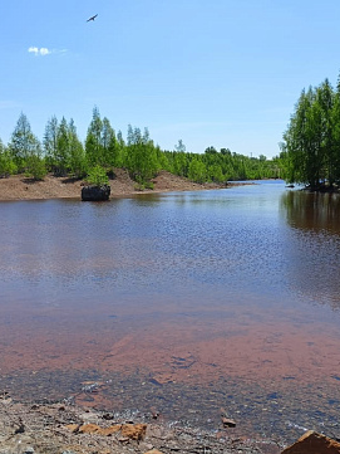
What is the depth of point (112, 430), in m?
5.678
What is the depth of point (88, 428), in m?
5.645
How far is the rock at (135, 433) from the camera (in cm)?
559.0
